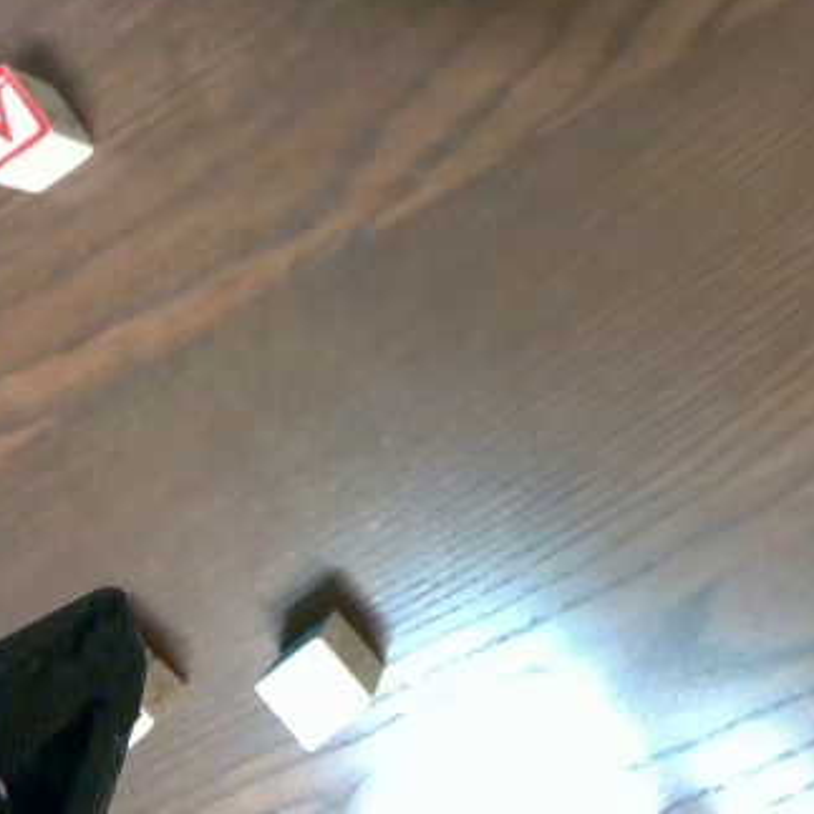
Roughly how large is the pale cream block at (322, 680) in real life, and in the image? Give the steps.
Physical size ~ 3.4 cm
Edges: (292, 645), (354, 718)
Apparent size = sqrt((354 - 292)**2 + (718 - 645)**2) = 96 px
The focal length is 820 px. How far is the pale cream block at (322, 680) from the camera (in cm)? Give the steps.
Depth = focal length * physical size / apparent size = 820 * 3.4 / 96 = 29.0 cm
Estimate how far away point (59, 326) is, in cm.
31.3
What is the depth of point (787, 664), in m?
0.316
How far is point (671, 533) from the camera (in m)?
0.314
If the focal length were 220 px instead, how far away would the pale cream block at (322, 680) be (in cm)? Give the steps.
Depth = focal length * physical size / apparent size = 220 * 3.4 / 96 = 7.8 cm
